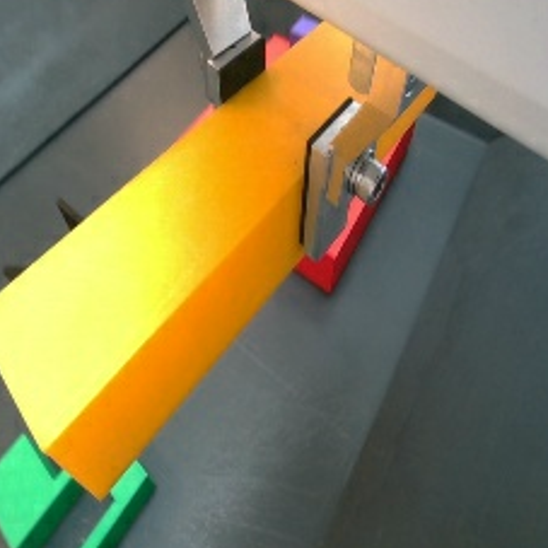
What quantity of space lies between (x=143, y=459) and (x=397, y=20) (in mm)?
361

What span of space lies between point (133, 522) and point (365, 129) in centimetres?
32.8

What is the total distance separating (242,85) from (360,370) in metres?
0.294

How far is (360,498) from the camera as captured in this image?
0.314 m

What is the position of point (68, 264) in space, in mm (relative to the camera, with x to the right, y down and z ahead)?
(-60, -2, 107)

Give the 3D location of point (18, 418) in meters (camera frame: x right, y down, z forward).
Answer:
(-0.259, 0.110, 0.368)

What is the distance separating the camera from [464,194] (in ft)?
1.633

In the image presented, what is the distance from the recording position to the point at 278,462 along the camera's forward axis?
352 mm

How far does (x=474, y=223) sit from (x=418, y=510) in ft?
0.883

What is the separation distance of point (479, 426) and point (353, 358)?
13.5cm

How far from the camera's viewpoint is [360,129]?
0.116 meters

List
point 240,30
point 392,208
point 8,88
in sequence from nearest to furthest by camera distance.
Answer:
point 240,30, point 392,208, point 8,88

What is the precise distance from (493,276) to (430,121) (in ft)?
0.852

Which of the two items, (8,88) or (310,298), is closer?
(310,298)

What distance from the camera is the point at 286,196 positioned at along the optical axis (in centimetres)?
12.6

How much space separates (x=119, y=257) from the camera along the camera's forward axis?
10.9cm

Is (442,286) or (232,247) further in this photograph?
(442,286)

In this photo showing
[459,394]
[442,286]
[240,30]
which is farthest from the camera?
[442,286]

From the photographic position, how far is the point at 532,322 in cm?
30.6

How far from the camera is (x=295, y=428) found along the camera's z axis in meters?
0.365

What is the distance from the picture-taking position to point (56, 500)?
1.022 feet

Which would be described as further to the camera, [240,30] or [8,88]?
[8,88]

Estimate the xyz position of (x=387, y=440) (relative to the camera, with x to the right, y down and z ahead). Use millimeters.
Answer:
(99, 110, 334)
